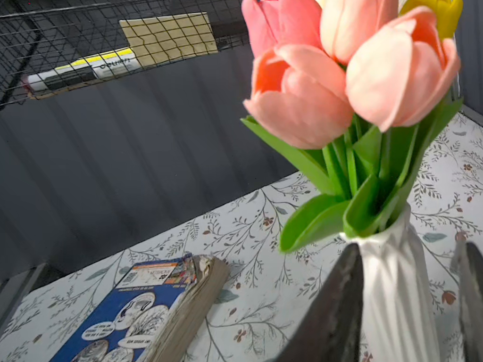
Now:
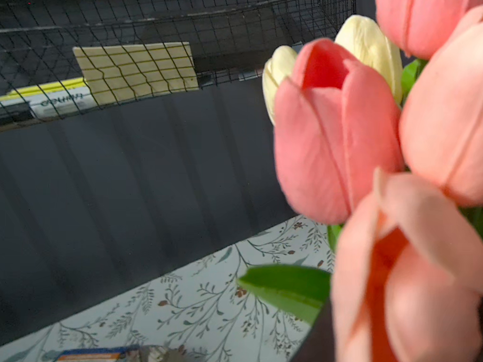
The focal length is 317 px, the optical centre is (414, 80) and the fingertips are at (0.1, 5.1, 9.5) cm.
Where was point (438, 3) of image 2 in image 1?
out of view
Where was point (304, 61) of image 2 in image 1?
out of view
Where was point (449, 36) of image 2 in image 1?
out of view
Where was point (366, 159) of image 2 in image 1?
[294, 39]
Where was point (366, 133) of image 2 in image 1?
[293, 25]
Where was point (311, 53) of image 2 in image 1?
out of view
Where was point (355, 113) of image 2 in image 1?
[286, 13]
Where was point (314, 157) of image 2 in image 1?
[264, 37]
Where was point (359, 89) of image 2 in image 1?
out of view
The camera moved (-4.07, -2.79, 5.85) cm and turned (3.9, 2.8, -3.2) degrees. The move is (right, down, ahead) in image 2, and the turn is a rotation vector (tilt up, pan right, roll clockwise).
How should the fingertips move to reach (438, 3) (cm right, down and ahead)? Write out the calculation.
Match in image 1: out of view, so can't triangulate
Depth: about 8.0 cm
Right of the camera = (x - centre x) * depth / focal length = (438 - 414) * 8.0 / 317 = 0.6 cm
Down from the camera = (y - centre y) * depth / focal length = (3 - 80) * 8.0 / 317 = -1.9 cm
From the fingertips = (right, down, depth) - fingertips = (0.6, -1.9, 8.0) - (0.1, 5.1, 9.5) = (0.5, -7.0, -1.5) cm
Between the fingers? no
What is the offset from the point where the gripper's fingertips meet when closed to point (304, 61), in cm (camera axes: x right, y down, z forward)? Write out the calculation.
Match in image 1: out of view, so can't triangulate
Depth: about 8.1 cm
Right of the camera = (x - centre x) * depth / focal length = (304 - 414) * 8.1 / 317 = -2.8 cm
Down from the camera = (y - centre y) * depth / focal length = (61 - 80) * 8.1 / 317 = -0.5 cm
From the fingertips = (right, down, depth) - fingertips = (-2.8, -0.5, 8.1) - (0.1, 5.1, 9.5) = (-2.9, -5.6, -1.4) cm
Between the fingers? no
